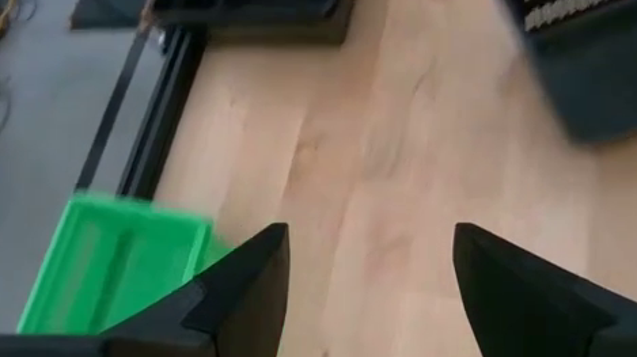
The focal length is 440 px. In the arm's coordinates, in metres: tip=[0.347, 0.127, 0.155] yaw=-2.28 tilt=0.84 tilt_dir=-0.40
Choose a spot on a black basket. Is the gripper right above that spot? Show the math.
Black basket: at (634, 6)
Going straight down, the gripper lands at: (445, 318)
Error right in the picture ~ 0.138 m
Error up in the picture ~ 0.177 m
Picture right, in the arm's axes = (cos(yaw), sin(yaw)) = (cos(-2.28), sin(-2.28)) = (-0.651, -0.759)
Picture up, in the arm's axes = (-sin(yaw), cos(yaw)) = (0.759, -0.651)
Move = error right * picture right + error up * picture up = 0.138 * (-0.651, -0.759) + 0.177 * (0.759, -0.651) = (0.045, -0.220) m
New position = tip + move = (0.347, 0.127) + (0.045, -0.220) = (0.392, -0.093) m
Distance to move = sqrt(0.045**2 + (-0.220)**2) = 0.225 m
Lined up (within 0.02 m)? 0.225 >= 0.02, so no
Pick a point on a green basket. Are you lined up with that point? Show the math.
Green basket: at (131, 249)
Going straight down, the gripper lands at: (445, 318)
Error right in the picture ~ -0.221 m
Error up in the picture ~ 0.057 m
Picture right, in the arm's axes = (cos(yaw), sin(yaw)) = (cos(-2.28), sin(-2.28)) = (-0.651, -0.759)
Picture up, in the arm's axes = (-sin(yaw), cos(yaw)) = (0.759, -0.651)
Move = error right * picture right + error up * picture up = -0.221 * (-0.651, -0.759) + 0.057 * (0.759, -0.651) = (0.187, 0.131) m
New position = tip + move = (0.347, 0.127) + (0.187, 0.131) = (0.534, 0.258) m
Distance to move = sqrt(0.187**2 + 0.131**2) = 0.228 m
Lined up (within 0.02 m)? 0.228 >= 0.02, so no
